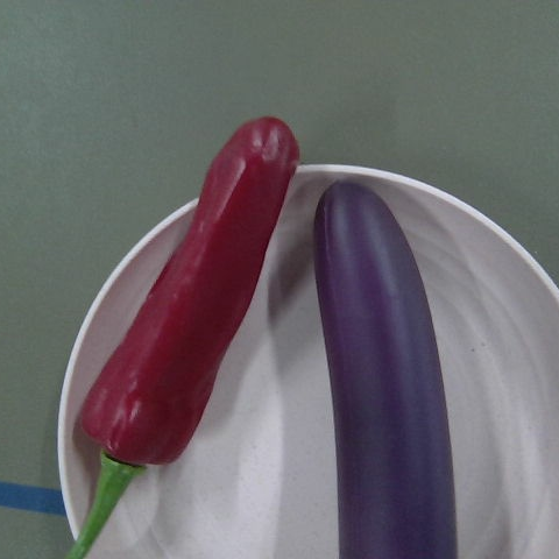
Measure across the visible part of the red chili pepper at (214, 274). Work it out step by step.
True size ≈ 15.0 cm
Edge pixels: (96, 496), (291, 133)
Apparent size = √((291 − 96)² + (496 − 133)²) = 412 px
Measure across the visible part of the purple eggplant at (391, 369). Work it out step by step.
True size ≈ 3.7 cm
Edge pixels: (330, 375), (439, 366)
Apparent size = √((439 − 330)² + (375 − 366)²) = 109 px
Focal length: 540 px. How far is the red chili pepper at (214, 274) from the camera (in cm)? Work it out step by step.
Depth = focal length × true size / apparent size = 540 × 15.0 / 412 = 19.7 cm
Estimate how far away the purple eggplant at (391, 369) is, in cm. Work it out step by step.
Depth = focal length × true size / apparent size = 540 × 3.7 / 109 = 18.3 cm
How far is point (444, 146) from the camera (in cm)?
23.4
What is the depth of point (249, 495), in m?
0.217
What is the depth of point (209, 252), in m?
0.194
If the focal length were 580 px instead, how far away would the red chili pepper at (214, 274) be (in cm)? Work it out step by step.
Depth = focal length × true size / apparent size = 580 × 15.0 / 412 = 21.1 cm
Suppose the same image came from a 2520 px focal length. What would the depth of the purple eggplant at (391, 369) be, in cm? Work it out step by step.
Depth = focal length × true size / apparent size = 2520 × 3.7 / 109 = 85.5 cm
